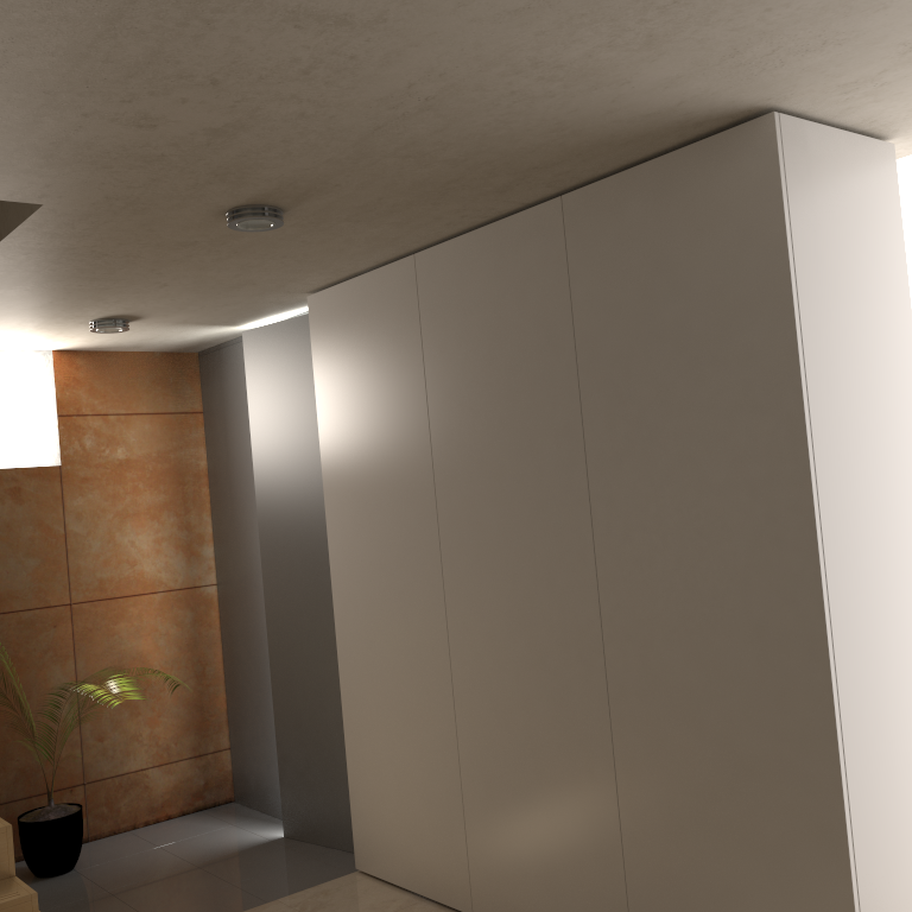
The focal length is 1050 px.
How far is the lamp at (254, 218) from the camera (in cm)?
328.5
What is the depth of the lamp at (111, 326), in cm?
483.5
